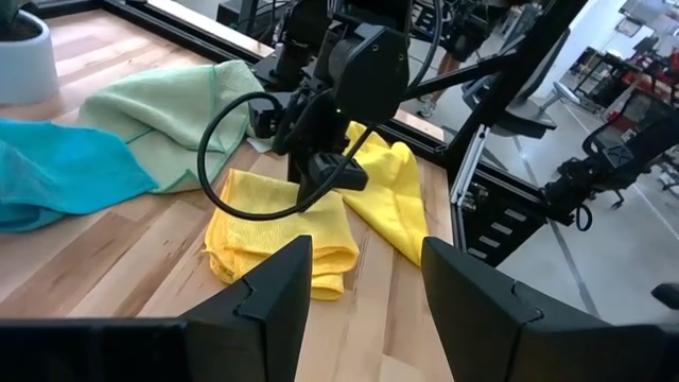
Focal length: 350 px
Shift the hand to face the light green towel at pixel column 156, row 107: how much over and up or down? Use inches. 10.1 inches left, then 0.3 inches up
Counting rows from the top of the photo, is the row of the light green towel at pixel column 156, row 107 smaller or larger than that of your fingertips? Smaller
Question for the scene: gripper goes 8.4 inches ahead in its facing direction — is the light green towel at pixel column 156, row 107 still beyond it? Yes
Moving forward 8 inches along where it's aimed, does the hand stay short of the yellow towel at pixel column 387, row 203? Yes
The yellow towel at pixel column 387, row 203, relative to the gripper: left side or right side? Right
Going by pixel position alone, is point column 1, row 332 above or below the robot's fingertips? Below
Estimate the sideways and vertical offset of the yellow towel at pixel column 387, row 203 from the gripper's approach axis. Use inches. 2.3 inches right, then 5.4 inches down
